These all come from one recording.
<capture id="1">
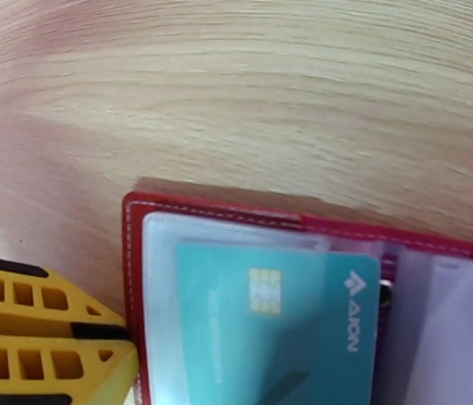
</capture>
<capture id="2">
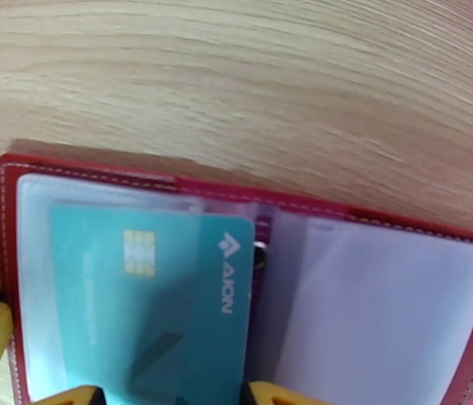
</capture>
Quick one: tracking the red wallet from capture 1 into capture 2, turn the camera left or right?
left
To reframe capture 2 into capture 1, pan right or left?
left
